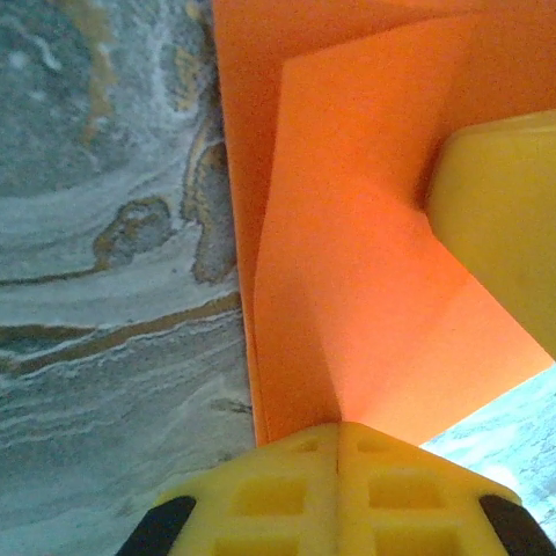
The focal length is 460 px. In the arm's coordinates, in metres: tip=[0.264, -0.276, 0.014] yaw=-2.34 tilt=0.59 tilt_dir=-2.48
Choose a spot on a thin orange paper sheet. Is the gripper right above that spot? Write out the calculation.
Thin orange paper sheet: pixel (372, 330)
Spot straight below the gripper: (330, 445)
Gap right in the picture ~ 0.008 m
Gap up in the picture ~ 0.027 m
Picture right, in the arm's axes = (cos(yaw), sin(yaw)) = (cos(-2.34), sin(-2.34)) = (-0.696, -0.718)
Picture up, in the arm's axes = (-sin(yaw), cos(yaw)) = (0.718, -0.696)
Move = gap right * picture right + gap up * picture up = 0.008 * (-0.696, -0.718) + 0.027 * (0.718, -0.696) = (0.014, -0.025) m
Target = tip + move = (0.264, -0.276) + (0.014, -0.025) = (0.278, -0.301) m
Length of the move = sqrt(0.014**2 + (-0.025)**2) = 0.029 m
Lined up (within 0.02 m)? 0.029 >= 0.02, so no
